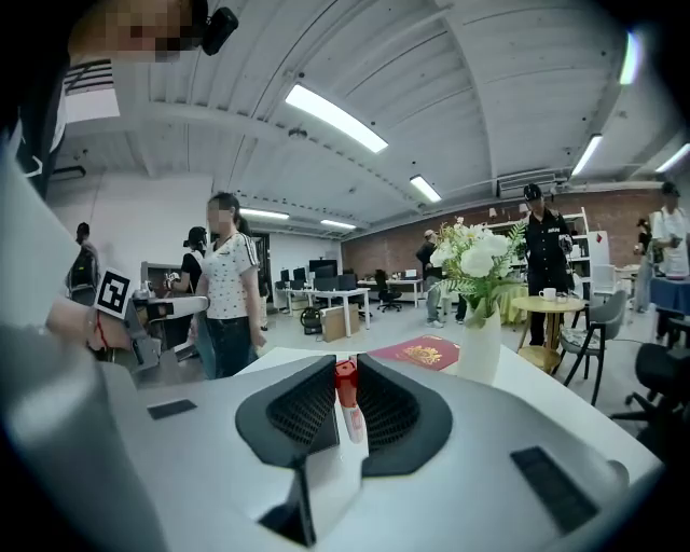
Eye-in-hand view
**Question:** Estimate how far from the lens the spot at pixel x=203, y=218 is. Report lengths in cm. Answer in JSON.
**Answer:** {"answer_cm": 195}

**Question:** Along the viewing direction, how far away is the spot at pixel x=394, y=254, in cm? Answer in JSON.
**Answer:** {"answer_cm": 497}

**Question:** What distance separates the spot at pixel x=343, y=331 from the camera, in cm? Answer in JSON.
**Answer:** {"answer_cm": 259}

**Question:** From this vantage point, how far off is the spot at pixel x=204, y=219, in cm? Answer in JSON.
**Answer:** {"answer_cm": 197}

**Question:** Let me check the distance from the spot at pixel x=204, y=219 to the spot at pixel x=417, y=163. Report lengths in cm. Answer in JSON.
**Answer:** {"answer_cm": 363}

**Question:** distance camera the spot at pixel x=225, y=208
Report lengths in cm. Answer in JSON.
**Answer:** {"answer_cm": 77}

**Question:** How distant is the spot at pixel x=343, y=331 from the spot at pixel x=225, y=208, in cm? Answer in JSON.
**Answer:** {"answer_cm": 233}

